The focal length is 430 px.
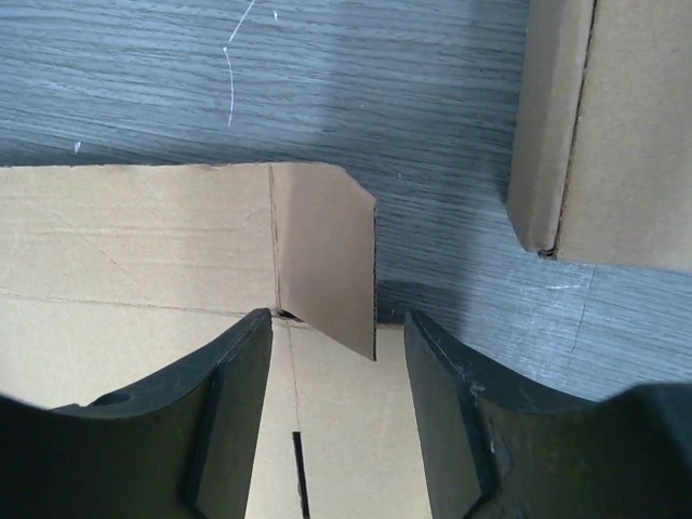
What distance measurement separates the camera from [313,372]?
0.188 meters

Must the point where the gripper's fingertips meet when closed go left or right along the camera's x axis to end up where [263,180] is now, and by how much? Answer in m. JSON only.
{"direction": "left", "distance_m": 0.028}

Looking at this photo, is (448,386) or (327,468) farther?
(327,468)

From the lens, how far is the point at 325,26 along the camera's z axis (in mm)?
151

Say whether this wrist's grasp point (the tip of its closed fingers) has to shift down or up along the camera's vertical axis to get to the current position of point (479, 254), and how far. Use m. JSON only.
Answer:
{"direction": "up", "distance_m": 0.022}

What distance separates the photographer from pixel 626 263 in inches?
3.69

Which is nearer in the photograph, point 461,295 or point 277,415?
point 461,295

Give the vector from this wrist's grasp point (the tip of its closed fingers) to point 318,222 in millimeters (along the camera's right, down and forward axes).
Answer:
(-6, -34, 12)

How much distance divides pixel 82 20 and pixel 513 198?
184 millimetres

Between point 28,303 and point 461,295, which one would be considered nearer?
point 461,295

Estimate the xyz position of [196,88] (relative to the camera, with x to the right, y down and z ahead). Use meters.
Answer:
(-0.058, -0.071, 0.170)

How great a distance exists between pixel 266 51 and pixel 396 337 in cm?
12.3

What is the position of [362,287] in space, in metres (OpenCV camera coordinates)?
(0.008, 0.008, 0.158)

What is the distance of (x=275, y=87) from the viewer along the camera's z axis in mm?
162

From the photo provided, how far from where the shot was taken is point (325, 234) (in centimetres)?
16.1

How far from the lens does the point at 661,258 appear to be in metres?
0.091

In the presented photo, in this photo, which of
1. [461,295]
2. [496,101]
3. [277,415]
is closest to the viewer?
[496,101]

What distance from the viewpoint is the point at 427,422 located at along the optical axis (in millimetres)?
107

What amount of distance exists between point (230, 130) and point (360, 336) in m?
0.098

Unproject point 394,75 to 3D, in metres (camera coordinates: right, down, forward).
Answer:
(0.019, -0.067, 0.150)

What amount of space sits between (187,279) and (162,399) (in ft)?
0.393

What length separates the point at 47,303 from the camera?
207 mm

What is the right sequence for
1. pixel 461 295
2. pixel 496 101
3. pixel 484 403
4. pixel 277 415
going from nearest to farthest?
pixel 484 403 < pixel 496 101 < pixel 461 295 < pixel 277 415

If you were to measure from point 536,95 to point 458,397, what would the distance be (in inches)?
3.03

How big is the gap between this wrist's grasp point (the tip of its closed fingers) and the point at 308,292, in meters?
0.023

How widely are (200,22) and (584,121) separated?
0.143m

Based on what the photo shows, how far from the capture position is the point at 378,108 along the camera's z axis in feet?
0.507
